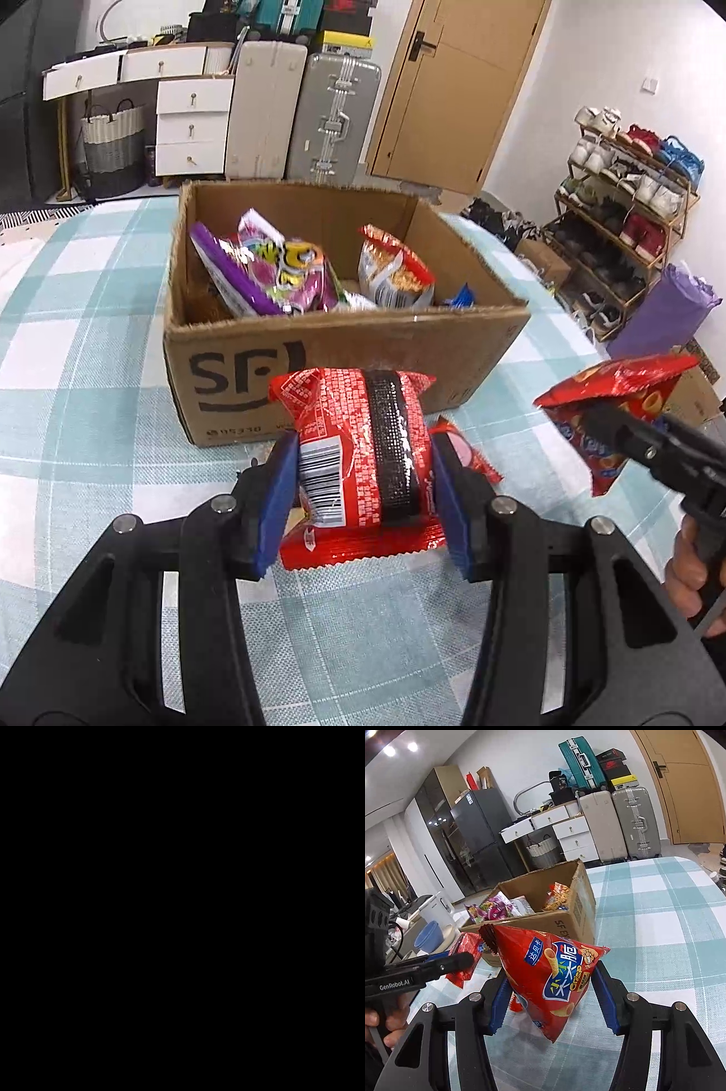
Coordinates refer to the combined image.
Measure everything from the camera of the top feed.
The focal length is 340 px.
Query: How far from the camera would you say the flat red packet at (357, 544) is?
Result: Roughly 4.5 inches.
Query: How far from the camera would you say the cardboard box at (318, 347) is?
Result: Roughly 6.7 inches.
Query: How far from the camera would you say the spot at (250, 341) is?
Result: Roughly 6.0 inches.
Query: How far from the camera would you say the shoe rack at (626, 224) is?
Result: Roughly 57.9 inches.
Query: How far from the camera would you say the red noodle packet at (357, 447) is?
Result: Roughly 4.7 inches.
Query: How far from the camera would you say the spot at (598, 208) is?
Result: Roughly 65.8 inches.
